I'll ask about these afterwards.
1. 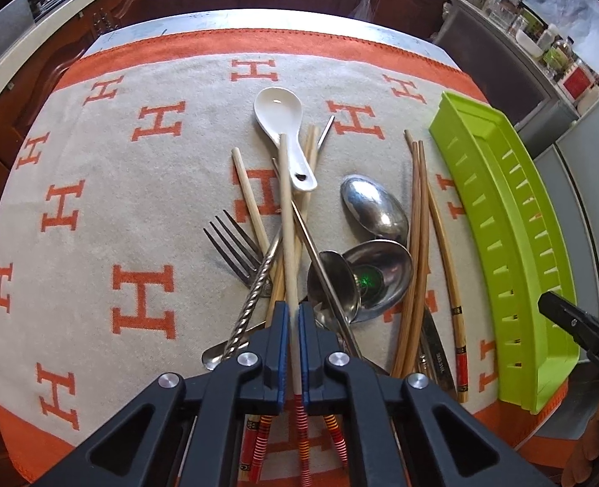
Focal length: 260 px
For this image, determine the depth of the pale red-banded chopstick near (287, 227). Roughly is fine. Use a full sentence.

The pale red-banded chopstick near (287, 227) is at a depth of 14 cm.

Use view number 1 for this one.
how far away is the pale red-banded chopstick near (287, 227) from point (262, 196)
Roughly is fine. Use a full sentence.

Measured in 3D, the distance from point (262, 196) to the pale red-banded chopstick near (287, 227) is 4 cm.

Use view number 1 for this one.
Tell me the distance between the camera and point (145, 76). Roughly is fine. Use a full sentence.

The depth of point (145, 76) is 20 cm.

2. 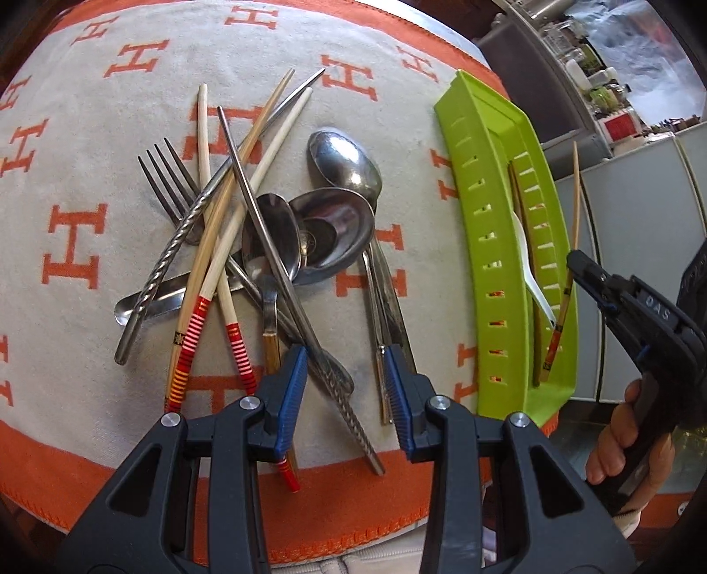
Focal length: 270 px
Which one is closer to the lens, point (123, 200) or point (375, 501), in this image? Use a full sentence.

In the depth comparison of point (123, 200) and point (375, 501), the closer one is point (123, 200).

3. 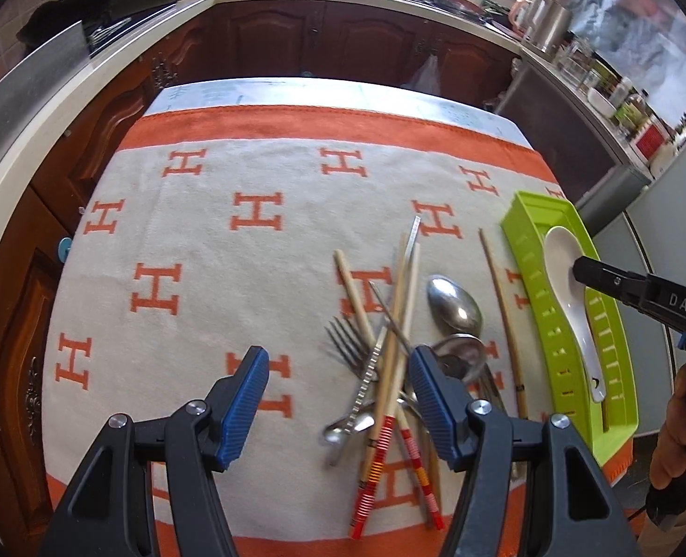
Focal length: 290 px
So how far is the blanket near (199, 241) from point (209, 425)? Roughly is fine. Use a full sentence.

The segment joining the blanket near (199, 241) and point (209, 425) has a length of 19 cm.

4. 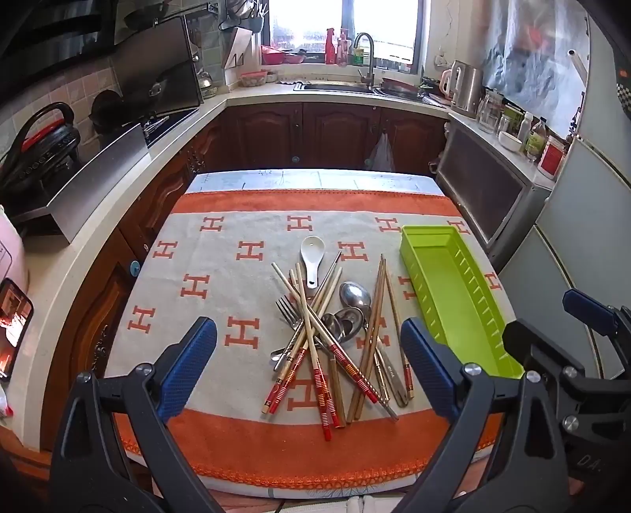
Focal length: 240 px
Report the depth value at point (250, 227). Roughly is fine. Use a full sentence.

In this image, the depth of point (250, 227) is roughly 45 cm.

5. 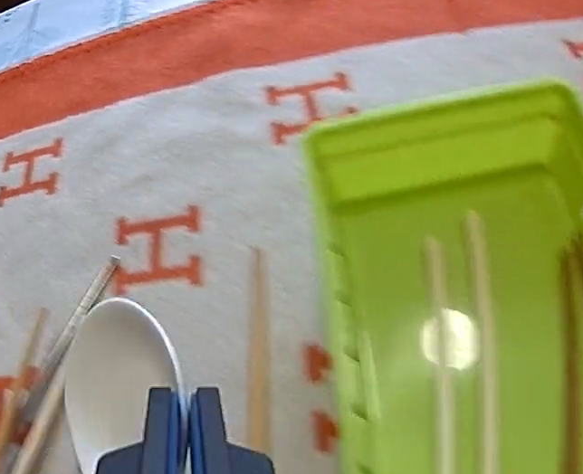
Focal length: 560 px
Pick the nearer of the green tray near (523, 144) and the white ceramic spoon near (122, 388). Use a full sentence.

Of the green tray near (523, 144) and the white ceramic spoon near (122, 388), nearest the camera position is the white ceramic spoon.

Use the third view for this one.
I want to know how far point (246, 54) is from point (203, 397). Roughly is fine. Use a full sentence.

Point (246, 54) and point (203, 397) sit about 101 cm from each other.

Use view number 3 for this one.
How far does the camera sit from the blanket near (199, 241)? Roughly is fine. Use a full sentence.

The camera sees the blanket near (199, 241) at a depth of 22 cm.

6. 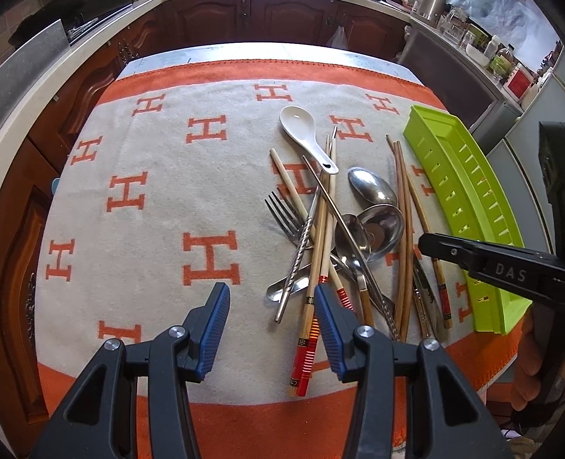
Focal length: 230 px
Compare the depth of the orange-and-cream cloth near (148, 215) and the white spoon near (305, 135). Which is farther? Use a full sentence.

Given the orange-and-cream cloth near (148, 215) and the white spoon near (305, 135), the farther one from the lens is the white spoon.

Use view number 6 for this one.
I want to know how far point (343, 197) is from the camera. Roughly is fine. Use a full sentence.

The photo places point (343, 197) at a depth of 21 cm.

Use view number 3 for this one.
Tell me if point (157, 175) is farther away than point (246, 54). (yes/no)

No

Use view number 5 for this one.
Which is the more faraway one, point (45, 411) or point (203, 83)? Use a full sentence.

Comparing point (203, 83) and point (45, 411), the more distant object is point (203, 83).

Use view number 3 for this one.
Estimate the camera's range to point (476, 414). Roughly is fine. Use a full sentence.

The distance from the camera to point (476, 414) comes out to 7 cm.

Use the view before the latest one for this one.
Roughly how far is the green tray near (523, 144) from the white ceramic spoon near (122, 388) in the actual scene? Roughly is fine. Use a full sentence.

The actual distance between the green tray near (523, 144) and the white ceramic spoon near (122, 388) is close to 19 cm.

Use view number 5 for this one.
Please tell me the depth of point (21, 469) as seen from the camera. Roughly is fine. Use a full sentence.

Point (21, 469) is at a depth of 21 cm.

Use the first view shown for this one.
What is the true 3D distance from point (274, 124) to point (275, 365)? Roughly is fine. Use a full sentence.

Going straight from point (274, 124) to point (275, 365) covers 17 cm.

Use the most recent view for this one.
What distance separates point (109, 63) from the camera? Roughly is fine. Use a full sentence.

The depth of point (109, 63) is 32 cm.

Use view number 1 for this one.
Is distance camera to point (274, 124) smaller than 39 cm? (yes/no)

Yes

